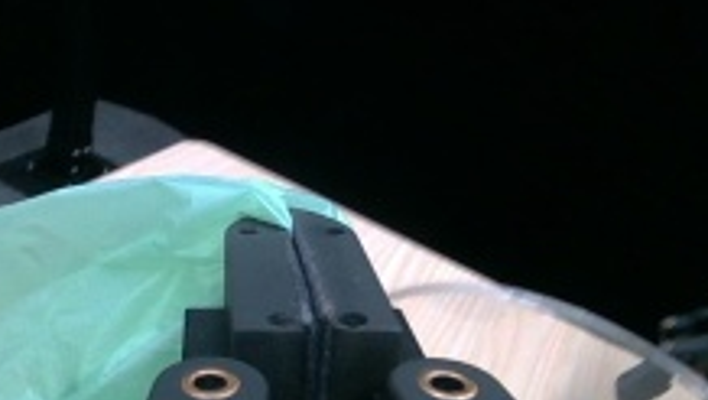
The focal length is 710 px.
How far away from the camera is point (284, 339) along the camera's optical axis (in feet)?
0.26

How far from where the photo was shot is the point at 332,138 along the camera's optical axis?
144.0 cm

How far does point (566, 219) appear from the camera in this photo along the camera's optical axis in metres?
1.29

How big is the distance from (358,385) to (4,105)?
1.66m

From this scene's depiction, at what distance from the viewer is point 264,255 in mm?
97

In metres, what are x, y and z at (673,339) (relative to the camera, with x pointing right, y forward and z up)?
(0.186, 0.458, -0.084)

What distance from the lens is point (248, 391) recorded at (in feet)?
0.22

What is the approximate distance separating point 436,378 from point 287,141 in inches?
56.39

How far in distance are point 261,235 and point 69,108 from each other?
168.4 centimetres

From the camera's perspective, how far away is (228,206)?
12.4 cm

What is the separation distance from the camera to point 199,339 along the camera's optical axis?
0.08 meters

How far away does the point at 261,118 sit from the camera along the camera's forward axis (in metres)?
1.50

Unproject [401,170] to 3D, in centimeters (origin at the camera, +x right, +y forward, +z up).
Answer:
(8.3, 139.9, 5.5)

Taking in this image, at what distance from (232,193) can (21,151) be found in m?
1.93

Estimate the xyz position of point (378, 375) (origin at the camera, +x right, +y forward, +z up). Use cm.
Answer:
(0.2, 8.1, -2.0)

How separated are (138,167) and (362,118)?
82.0 centimetres

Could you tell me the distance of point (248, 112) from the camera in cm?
151.4
